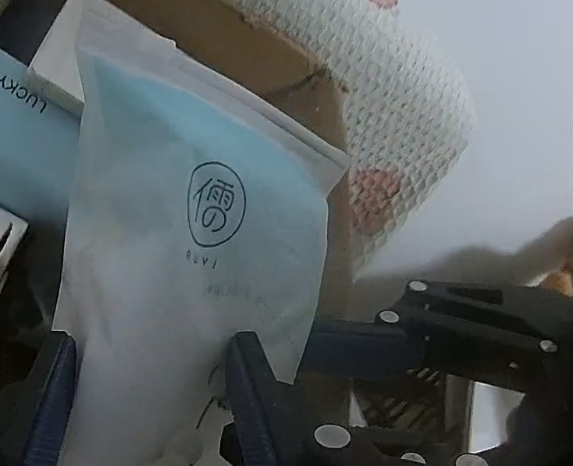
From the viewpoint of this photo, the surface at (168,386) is 11 cm away.
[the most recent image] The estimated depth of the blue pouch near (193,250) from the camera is 11 cm.
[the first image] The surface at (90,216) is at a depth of 10 cm.
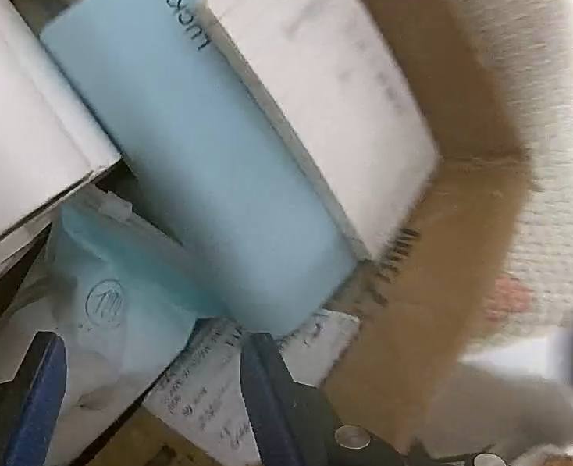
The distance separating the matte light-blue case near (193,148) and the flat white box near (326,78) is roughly 5 cm.
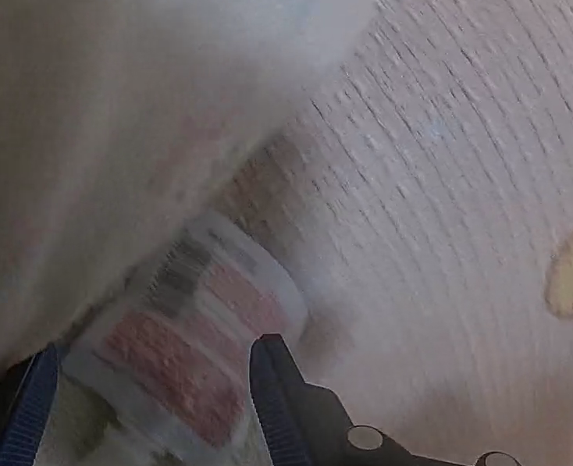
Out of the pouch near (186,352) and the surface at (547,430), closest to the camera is the pouch near (186,352).
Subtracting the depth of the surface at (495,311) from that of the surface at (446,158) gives -5 cm.
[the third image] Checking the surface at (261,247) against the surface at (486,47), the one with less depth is the surface at (486,47).
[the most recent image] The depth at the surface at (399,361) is 21 cm.
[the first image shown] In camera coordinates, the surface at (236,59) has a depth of 26 cm.
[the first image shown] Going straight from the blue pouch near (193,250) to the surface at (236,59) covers 18 cm.
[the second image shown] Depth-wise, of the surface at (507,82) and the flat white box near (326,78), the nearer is the flat white box near (326,78).
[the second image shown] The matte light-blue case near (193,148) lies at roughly 14 cm from the camera.
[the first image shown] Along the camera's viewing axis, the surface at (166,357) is 11 cm out.
